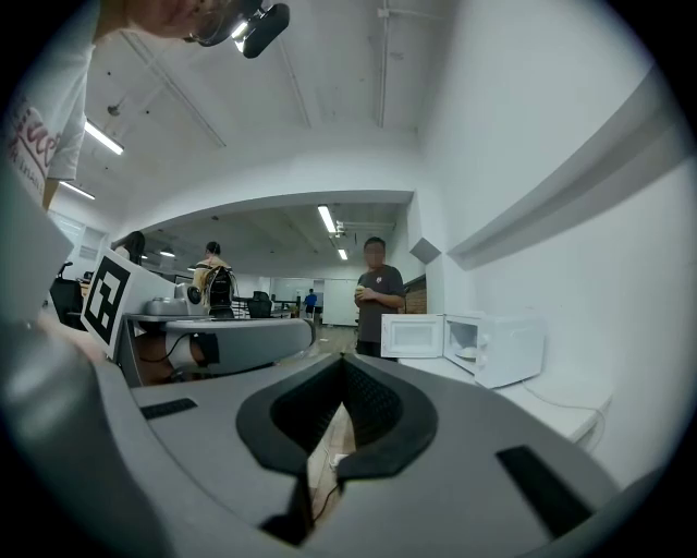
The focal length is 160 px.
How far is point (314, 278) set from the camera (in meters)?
4.97

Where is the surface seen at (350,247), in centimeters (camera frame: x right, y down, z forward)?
(8.8, -83.3, 503.5)

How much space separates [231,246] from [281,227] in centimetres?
211.9

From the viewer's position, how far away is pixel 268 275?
196.31 inches

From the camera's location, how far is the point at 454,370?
627mm

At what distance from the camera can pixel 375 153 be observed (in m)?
1.59

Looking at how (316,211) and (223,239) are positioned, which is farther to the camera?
(223,239)

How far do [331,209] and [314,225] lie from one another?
0.97m

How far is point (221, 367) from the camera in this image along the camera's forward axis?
76 millimetres

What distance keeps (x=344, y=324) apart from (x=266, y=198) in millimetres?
4152

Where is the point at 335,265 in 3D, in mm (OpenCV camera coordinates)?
(-347, -290, 5018)

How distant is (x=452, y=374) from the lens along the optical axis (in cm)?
59.1

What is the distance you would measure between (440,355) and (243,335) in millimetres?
1025

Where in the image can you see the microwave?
[502, 344]

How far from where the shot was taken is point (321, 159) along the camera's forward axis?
1.62 meters

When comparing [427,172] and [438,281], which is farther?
[427,172]

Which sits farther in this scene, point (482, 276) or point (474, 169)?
point (482, 276)

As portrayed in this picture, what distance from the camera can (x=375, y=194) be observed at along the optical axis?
157.3 centimetres
